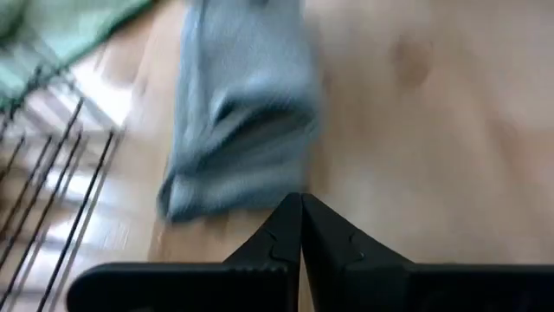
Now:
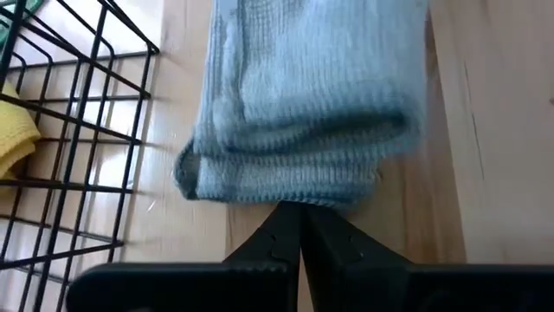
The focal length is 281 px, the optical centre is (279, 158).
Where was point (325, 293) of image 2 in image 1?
on the gripper
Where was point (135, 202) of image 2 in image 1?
hidden
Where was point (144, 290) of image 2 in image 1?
on the gripper
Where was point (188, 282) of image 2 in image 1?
on the gripper
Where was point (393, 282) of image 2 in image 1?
on the gripper
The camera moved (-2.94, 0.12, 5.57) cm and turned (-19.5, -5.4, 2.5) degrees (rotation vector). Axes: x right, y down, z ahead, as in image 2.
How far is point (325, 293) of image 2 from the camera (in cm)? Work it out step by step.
Same point in image 1: it moves with the camera, so can't triangulate
Estimated depth ≈ 7.0 cm
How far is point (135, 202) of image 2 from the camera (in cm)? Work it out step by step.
Same point in image 1: hidden, so can't triangulate
Estimated depth ≈ 12.1 cm
